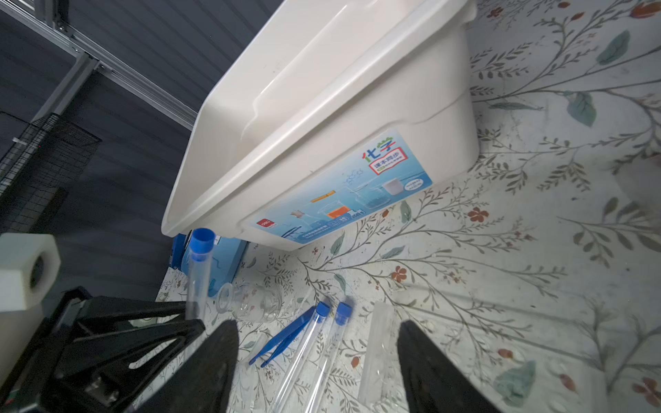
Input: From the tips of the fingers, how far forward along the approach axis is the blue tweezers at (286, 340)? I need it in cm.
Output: ~13.0 cm
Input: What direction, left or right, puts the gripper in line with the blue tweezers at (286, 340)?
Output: left
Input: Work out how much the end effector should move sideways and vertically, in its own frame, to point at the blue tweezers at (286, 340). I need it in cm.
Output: 3.9 cm left, 19.7 cm down
